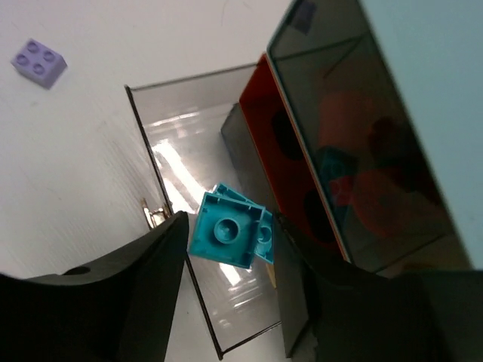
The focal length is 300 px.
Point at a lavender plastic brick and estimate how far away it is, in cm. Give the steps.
Position in the image: (35, 62)
Edge pixels: (28, 78), (50, 49)
Size in the image = sqrt((50 - 28)^2 + (78 - 49)^2) = 36 px
Actual size: about 3.5 cm
Distance = focal length * actual size / size in the image = 300 * 3.5 / 36 = 29.2 cm
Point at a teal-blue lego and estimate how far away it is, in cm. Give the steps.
Position in the image: (225, 233)
Edge pixels: (219, 261), (234, 200)
Size in the image = sqrt((234 - 219)^2 + (261 - 200)^2) = 63 px
Actual size: about 4.1 cm
Distance = focal length * actual size / size in the image = 300 * 4.1 / 63 = 19.5 cm
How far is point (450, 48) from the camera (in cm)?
12.0
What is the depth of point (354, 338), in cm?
5.1
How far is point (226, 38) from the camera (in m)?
0.357
